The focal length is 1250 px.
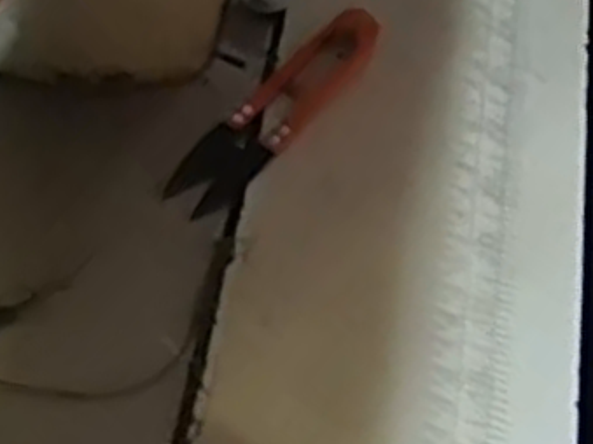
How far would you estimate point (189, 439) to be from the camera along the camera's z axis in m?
0.351

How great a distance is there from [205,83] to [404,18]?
8.1cm

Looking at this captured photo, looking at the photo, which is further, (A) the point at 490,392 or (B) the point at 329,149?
(B) the point at 329,149

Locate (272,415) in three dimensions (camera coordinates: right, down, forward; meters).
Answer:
(-0.007, 0.055, 0.356)

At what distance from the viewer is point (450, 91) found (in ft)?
1.458

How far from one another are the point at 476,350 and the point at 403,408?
1.30 inches

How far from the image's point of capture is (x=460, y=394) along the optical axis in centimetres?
37.1

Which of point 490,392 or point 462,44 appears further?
point 462,44

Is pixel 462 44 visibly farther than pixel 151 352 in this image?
Yes

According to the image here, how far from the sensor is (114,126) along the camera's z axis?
0.415 m

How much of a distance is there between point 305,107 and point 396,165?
0.121 ft

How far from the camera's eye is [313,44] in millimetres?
443

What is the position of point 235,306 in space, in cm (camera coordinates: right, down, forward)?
(-1.9, 2.6, 37.7)

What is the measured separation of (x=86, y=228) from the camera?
38.8 centimetres

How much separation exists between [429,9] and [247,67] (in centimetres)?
7.6

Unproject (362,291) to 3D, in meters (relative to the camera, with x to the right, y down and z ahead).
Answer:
(0.020, 0.021, 0.384)

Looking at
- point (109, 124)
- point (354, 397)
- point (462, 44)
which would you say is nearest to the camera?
point (354, 397)

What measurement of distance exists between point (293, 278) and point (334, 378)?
0.036 meters

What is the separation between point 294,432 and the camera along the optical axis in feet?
1.161

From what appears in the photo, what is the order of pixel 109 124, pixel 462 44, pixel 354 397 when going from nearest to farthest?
pixel 354 397 → pixel 109 124 → pixel 462 44

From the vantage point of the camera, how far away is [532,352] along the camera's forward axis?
45.6cm

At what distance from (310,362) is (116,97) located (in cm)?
12.0

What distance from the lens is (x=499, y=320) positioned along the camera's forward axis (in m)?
0.390
